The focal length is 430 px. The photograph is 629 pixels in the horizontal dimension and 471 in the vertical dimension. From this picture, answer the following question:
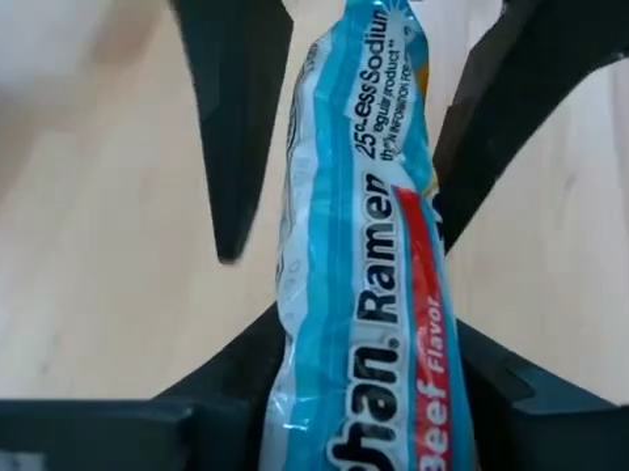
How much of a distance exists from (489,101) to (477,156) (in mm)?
12

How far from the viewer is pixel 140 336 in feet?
0.724

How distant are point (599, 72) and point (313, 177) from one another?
26.9 cm

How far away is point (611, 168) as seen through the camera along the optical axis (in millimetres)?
236

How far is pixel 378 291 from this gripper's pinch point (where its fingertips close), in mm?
47

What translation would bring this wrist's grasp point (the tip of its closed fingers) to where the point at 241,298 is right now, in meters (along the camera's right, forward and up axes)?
(-0.048, 0.115, -0.014)

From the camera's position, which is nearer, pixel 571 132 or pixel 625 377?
pixel 625 377

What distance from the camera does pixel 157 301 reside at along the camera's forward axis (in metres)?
0.227

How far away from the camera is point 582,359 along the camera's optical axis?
20.3cm

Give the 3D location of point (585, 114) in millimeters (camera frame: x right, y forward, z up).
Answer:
(159, 249, 71)

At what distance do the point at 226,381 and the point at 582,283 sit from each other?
214 mm

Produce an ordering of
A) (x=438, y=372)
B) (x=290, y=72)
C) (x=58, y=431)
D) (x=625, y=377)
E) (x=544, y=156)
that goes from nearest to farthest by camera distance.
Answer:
(x=58, y=431), (x=438, y=372), (x=625, y=377), (x=544, y=156), (x=290, y=72)

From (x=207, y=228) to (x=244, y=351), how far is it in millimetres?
174

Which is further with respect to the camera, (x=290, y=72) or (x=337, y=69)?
(x=290, y=72)

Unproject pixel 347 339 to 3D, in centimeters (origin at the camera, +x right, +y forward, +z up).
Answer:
(0.5, 6.0, -1.5)

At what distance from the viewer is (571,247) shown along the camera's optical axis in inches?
8.74

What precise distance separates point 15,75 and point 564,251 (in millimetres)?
363

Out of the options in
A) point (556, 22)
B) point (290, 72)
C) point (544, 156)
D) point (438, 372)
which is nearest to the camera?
point (438, 372)

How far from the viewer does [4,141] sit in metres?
0.269

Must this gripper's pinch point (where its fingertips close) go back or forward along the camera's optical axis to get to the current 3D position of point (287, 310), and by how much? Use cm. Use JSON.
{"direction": "back", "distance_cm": 4.4}

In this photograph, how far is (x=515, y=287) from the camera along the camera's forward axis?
217mm

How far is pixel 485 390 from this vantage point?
65 mm

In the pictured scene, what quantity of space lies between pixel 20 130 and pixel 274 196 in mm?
177

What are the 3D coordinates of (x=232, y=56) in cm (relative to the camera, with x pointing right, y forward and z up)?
(-1.9, 9.8, 4.1)

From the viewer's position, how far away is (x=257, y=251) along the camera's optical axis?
233 mm

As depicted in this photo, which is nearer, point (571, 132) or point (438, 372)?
point (438, 372)

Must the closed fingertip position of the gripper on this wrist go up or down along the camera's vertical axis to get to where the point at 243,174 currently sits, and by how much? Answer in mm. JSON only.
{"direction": "up", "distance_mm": 36}
